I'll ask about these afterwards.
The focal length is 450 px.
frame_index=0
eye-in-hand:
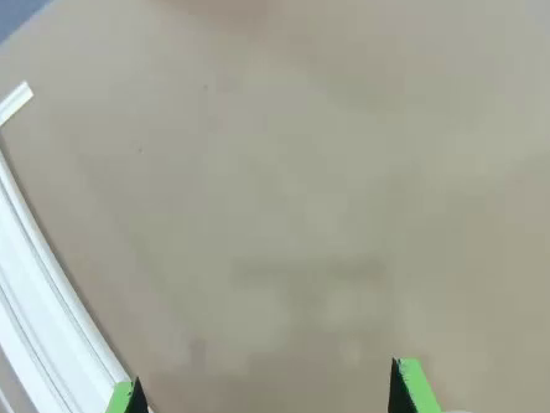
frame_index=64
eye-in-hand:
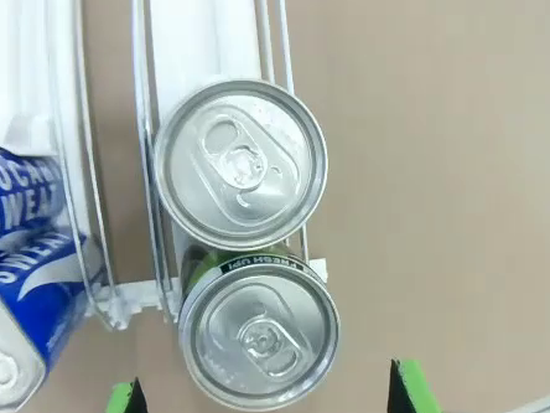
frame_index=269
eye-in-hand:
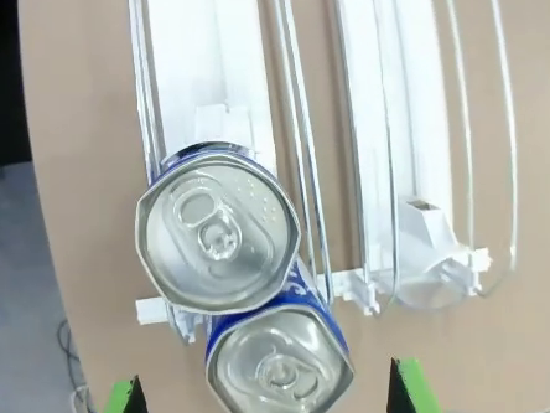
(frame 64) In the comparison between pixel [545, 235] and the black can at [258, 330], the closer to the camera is the black can at [258, 330].
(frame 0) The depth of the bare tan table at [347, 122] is 0.260 m.
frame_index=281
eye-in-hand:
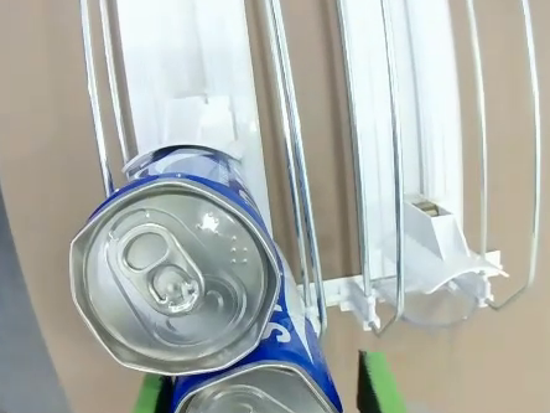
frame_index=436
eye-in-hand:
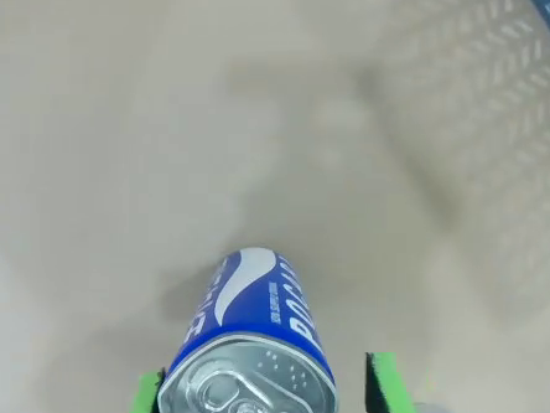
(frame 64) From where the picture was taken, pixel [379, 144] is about 0.298 m away.
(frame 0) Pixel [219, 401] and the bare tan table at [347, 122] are 0.176 m apart.
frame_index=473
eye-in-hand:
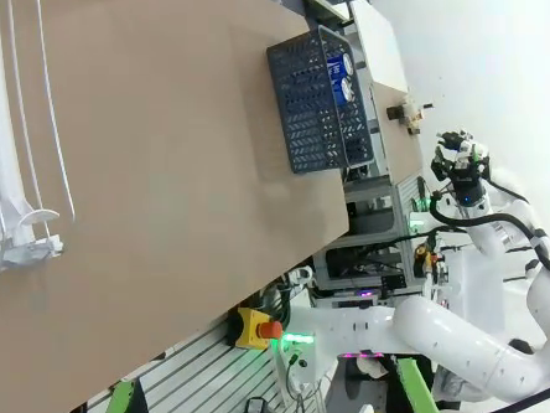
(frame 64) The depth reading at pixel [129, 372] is 0.280 m.
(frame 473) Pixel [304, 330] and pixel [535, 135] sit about 4.280 m from each other.
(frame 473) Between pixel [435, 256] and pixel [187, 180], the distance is 2.521 m.
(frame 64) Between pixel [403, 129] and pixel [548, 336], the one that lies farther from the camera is pixel [548, 336].
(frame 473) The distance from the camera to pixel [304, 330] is 1.035 m.
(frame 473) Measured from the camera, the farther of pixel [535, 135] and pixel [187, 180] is pixel [535, 135].
